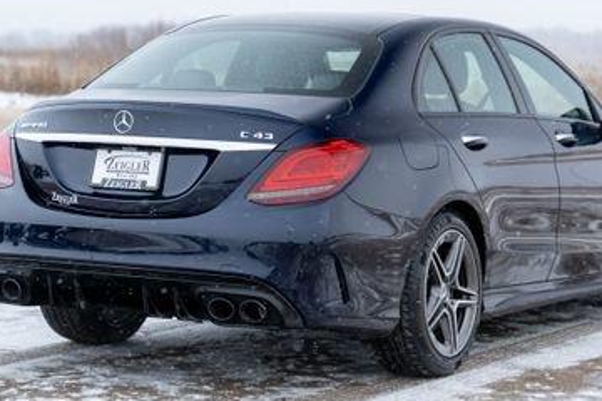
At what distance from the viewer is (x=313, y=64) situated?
27.0 ft

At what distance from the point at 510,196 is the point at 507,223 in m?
0.12

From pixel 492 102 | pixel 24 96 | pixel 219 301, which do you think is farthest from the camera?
pixel 24 96

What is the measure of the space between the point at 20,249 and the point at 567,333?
3.06 meters

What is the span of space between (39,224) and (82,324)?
1.14 m

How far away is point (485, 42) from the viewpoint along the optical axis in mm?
9135

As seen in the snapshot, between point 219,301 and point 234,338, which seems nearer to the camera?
point 219,301

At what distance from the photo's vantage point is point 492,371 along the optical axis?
27.3ft

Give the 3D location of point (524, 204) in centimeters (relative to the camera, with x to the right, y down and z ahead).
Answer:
(102, 2, 879)

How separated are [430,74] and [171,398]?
192 cm

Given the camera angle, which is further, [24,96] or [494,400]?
[24,96]

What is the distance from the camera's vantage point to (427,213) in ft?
25.9

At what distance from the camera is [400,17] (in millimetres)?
8816

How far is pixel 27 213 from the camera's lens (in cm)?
789

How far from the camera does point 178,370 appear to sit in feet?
27.3

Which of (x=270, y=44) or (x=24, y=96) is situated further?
(x=24, y=96)

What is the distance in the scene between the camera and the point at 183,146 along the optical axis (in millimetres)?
7566

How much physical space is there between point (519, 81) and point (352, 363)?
168cm

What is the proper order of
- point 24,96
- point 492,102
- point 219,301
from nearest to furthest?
point 219,301 < point 492,102 < point 24,96

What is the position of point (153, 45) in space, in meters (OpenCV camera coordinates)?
(-0.69, -0.72, 8.93)

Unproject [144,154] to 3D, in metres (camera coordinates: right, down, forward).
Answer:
(-0.62, -0.18, 7.67)

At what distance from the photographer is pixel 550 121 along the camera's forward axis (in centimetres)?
930

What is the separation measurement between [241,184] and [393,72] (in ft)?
3.45
